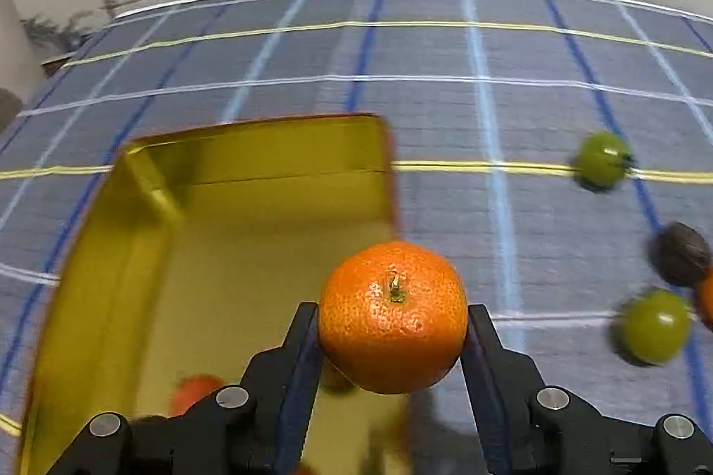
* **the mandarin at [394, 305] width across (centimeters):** 3.7
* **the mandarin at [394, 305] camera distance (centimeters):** 10.0
